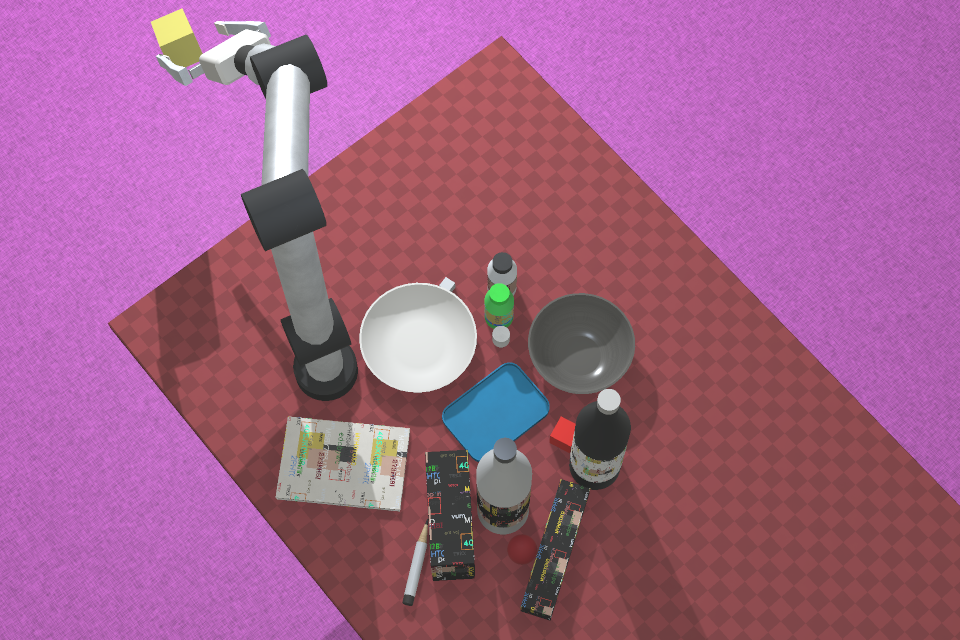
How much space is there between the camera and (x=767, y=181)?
3.312 metres

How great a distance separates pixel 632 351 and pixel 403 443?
365 mm

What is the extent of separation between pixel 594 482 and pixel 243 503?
0.955 m

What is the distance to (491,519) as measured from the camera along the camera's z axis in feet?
7.524

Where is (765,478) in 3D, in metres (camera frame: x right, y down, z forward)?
(0.421, 0.234, 2.387)

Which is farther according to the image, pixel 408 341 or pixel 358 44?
pixel 358 44

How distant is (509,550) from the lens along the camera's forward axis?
2.315 metres

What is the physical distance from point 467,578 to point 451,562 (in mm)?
95

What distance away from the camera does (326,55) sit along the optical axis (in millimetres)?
3425

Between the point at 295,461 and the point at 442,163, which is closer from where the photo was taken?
the point at 295,461

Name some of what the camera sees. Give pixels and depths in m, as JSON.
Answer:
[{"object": "bottle", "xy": [499, 306], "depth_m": 2.404}]

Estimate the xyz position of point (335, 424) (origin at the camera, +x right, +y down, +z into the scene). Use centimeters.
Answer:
(-21.5, 15.5, 240.9)

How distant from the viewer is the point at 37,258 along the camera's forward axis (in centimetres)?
325.6

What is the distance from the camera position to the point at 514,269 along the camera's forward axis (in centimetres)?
242.7

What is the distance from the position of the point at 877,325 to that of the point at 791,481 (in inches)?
35.52

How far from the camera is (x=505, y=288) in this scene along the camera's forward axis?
2.397m

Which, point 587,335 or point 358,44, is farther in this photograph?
point 358,44

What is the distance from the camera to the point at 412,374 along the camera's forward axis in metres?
2.443
